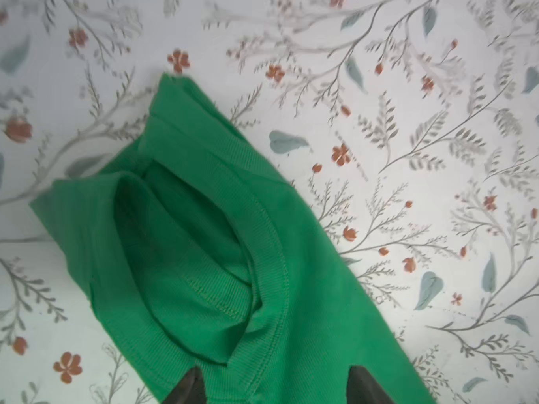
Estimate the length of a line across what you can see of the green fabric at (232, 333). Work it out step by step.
Physical size ~ 14.8 cm
Opposite edges: (151, 391), (339, 257)
Size in the image = sqrt((339 - 151)**2 + (391 - 257)**2) = 231 px
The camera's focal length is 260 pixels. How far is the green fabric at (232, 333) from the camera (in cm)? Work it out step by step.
Depth = focal length * physical size / size in the image = 260 * 14.8 / 231 = 16.7 cm
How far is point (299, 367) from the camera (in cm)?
17.9
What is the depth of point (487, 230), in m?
0.232
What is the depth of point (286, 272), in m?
0.182
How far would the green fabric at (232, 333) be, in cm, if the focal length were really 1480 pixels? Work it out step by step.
Depth = focal length * physical size / size in the image = 1480 * 14.8 / 231 = 94.8 cm
